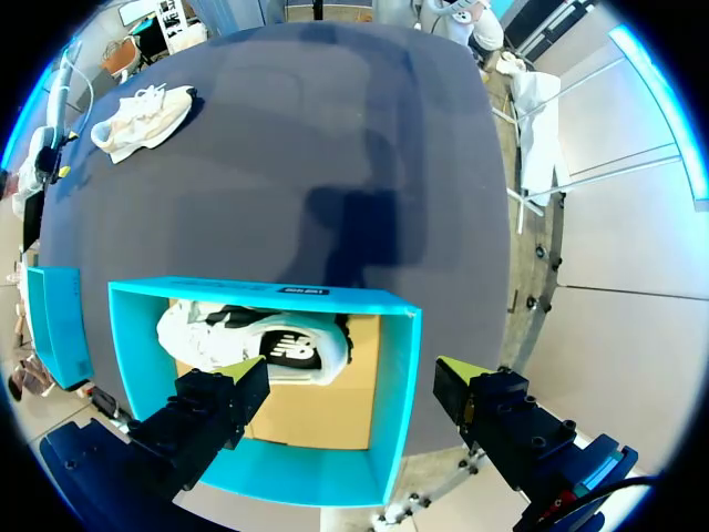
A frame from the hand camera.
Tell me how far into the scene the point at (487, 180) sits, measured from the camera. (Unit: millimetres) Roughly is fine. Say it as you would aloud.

three hundred fifty millimetres

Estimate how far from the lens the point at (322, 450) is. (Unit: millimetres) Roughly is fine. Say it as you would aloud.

three hundred twenty-six millimetres

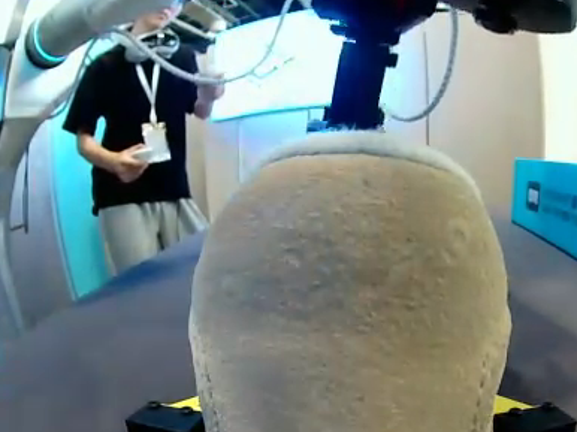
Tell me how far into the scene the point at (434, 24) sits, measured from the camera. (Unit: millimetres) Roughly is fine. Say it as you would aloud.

one thousand five hundred forty-seven millimetres

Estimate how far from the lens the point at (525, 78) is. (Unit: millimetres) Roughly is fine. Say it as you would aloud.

one thousand two hundred twenty-eight millimetres

